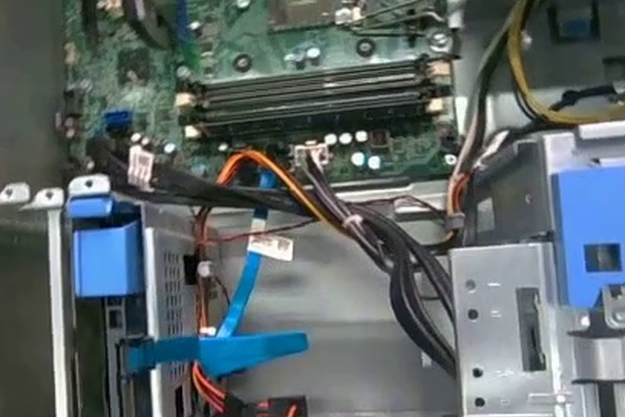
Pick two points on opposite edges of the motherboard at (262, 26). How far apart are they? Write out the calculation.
Actual size: about 24.6 cm
Edges: (66, 26), (448, 26)
Size in pixels = 448 - 66 = 382 px
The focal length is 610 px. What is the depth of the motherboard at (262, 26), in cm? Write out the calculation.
Depth = focal length * actual size / size in pixels = 610 * 24.6 / 382 = 39.3 cm
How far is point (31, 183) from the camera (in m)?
0.35
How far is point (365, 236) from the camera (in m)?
0.30
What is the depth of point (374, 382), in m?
0.38
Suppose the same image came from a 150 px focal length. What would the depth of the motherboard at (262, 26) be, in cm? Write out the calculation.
Depth = focal length * actual size / size in pixels = 150 * 24.6 / 382 = 9.7 cm
